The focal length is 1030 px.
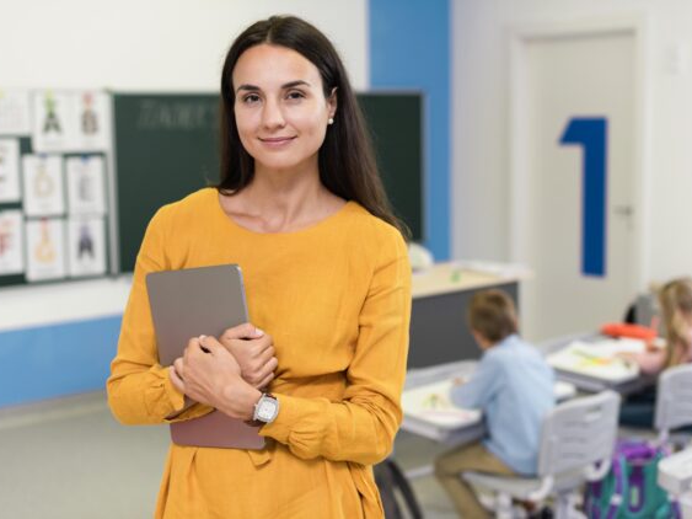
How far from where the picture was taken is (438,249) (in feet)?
24.7

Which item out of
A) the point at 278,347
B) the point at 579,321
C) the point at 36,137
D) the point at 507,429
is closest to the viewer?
the point at 278,347

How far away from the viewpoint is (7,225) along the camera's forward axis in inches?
212

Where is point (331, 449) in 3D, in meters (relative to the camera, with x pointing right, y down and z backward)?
(-0.02, 0.24, -1.32)

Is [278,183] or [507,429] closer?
[278,183]

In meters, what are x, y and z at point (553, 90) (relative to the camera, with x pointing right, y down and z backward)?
(1.40, -1.14, -6.92)

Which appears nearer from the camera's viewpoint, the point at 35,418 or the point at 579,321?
the point at 35,418

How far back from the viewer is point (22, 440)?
2733 millimetres

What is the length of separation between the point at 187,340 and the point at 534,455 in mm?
2358

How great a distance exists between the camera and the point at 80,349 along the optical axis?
5457 mm

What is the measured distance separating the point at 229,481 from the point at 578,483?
8.13ft

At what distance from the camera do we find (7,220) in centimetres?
538

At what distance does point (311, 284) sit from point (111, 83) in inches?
180

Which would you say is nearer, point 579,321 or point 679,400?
point 679,400

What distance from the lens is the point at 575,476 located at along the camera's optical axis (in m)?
3.60

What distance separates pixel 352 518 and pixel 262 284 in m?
0.35

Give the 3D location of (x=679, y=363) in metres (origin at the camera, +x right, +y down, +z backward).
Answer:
(1.31, 0.41, -4.02)

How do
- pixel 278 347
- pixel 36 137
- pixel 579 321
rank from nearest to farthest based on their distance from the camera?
pixel 278 347 < pixel 36 137 < pixel 579 321

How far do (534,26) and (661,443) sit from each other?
3.71 metres

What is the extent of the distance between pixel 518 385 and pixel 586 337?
1.27 meters

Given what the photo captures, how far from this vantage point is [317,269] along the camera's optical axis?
4.55 feet

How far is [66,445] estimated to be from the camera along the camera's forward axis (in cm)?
277

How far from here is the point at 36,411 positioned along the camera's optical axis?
4.05 m
